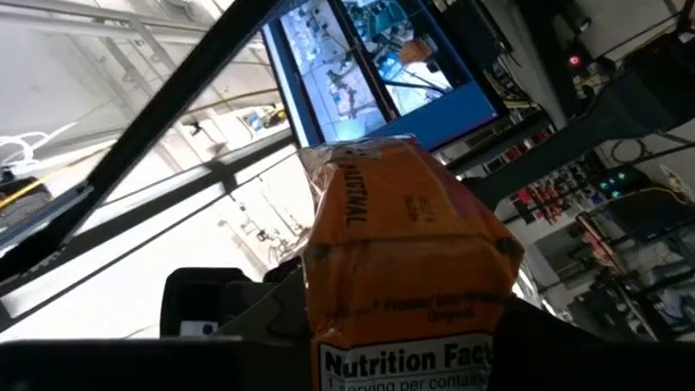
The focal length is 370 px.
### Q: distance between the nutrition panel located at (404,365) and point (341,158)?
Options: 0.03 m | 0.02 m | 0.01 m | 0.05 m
0.05 m

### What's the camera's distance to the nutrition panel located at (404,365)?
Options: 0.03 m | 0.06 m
0.06 m

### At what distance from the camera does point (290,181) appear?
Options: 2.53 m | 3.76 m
3.76 m

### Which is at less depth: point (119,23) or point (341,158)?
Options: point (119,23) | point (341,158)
point (341,158)

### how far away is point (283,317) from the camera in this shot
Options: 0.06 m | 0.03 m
0.06 m

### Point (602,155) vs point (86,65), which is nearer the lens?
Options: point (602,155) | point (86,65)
point (86,65)

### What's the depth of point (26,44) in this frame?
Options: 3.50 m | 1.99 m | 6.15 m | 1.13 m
1.99 m

